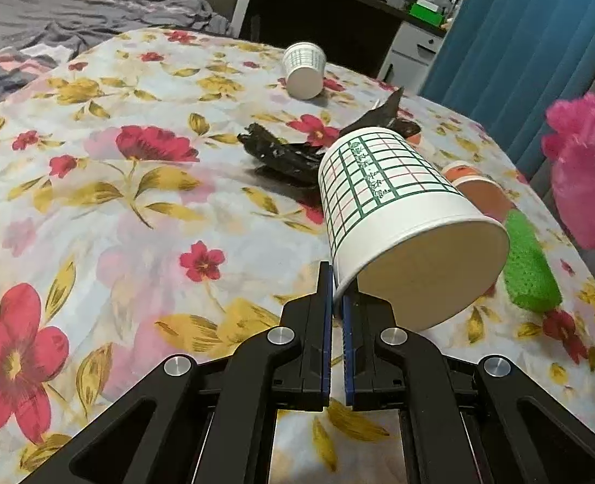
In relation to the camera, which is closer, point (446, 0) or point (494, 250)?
point (494, 250)

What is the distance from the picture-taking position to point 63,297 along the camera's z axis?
0.155 metres

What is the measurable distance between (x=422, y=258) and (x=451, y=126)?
56.6 centimetres

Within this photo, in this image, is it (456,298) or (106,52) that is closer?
(456,298)

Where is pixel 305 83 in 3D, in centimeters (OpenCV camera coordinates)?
(0.8, -21.4, 41.6)

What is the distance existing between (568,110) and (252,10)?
1512 millimetres

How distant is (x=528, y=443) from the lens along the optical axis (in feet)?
0.143

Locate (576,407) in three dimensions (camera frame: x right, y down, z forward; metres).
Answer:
(0.227, 0.158, 0.182)

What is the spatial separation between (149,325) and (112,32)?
0.969 meters

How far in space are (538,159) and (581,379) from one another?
0.622m

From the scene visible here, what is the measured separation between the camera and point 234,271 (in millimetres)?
209

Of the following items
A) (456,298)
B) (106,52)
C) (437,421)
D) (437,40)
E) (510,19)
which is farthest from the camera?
(437,40)

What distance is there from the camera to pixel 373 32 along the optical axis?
1.265 meters

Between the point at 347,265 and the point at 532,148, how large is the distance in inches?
31.44

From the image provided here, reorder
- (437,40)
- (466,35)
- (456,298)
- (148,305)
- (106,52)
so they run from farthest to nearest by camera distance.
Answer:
(437,40) > (466,35) > (106,52) > (148,305) > (456,298)

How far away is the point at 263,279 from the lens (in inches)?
8.34

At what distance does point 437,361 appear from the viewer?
0.070 meters

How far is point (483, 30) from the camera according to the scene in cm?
89.6

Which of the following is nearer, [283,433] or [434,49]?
[283,433]

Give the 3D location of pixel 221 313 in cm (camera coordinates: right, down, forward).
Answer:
(-4.4, 4.2, 18.5)

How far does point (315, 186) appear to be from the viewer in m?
0.271

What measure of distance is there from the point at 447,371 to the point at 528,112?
2.983 ft

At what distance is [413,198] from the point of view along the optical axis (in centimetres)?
10.3
